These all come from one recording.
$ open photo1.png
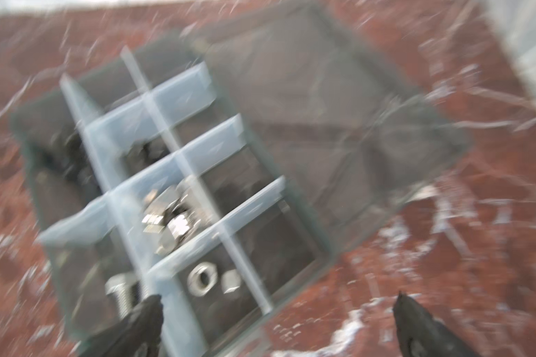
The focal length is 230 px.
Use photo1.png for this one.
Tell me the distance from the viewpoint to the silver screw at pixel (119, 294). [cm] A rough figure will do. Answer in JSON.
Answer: {"answer_cm": 20}
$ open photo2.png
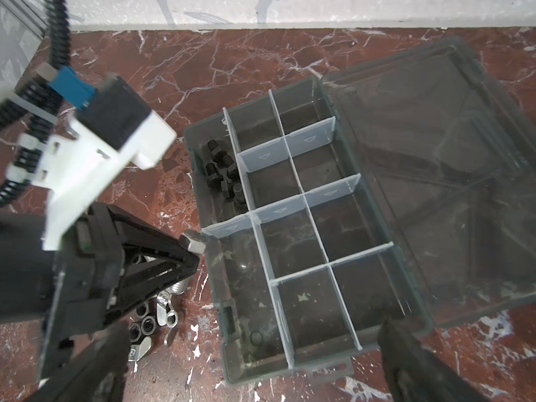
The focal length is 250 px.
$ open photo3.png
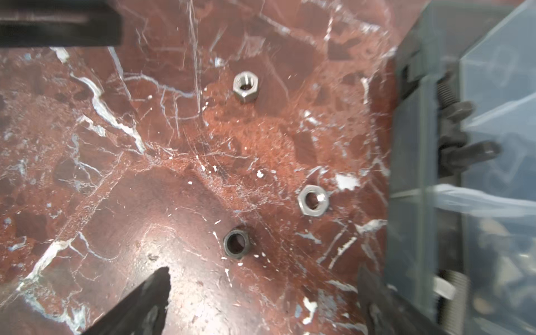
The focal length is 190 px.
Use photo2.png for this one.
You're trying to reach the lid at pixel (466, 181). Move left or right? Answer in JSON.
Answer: {"answer": "right"}
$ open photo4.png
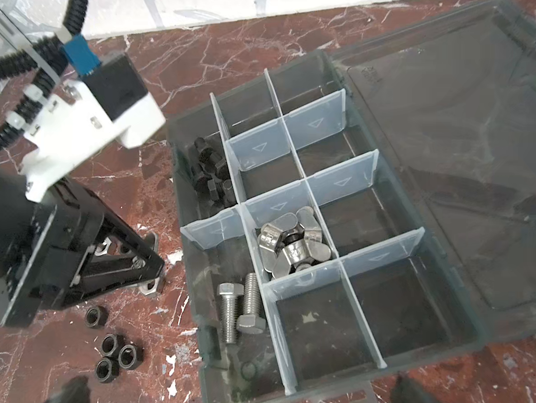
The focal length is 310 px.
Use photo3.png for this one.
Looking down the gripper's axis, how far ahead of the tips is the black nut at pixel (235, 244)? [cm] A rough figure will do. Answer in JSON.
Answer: {"answer_cm": 5}
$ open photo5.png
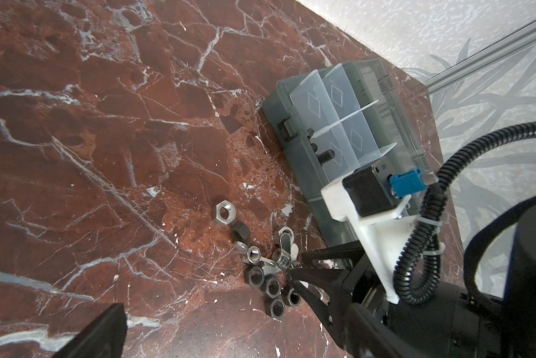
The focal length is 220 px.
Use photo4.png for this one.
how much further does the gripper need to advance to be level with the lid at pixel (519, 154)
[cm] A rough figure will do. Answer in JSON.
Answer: {"answer_cm": 20}
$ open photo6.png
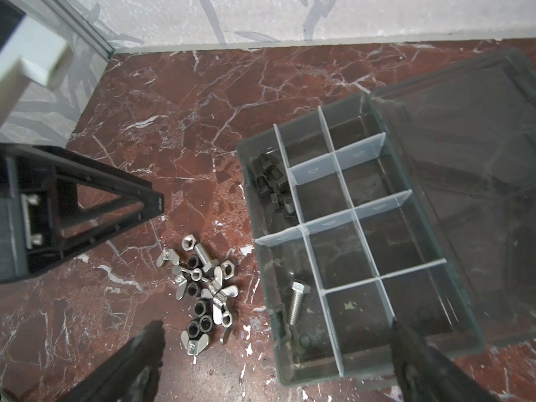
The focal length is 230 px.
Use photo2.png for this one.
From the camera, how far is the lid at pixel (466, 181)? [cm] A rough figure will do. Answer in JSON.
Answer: {"answer_cm": 30}
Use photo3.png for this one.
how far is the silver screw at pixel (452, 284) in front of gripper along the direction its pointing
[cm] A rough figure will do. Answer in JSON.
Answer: {"answer_cm": 2}
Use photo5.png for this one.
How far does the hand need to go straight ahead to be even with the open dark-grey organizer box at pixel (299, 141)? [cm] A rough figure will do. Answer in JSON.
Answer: {"answer_cm": 21}
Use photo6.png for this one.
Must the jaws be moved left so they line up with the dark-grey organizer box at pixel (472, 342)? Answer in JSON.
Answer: {"answer": false}
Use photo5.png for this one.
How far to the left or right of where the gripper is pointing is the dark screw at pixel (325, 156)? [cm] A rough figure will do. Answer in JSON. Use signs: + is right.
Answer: {"right_cm": 13}
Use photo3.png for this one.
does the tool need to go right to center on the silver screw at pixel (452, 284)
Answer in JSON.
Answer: {"answer": true}
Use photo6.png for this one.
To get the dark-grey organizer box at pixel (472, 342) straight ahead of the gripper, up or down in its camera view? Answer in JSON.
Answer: {"answer": "down"}
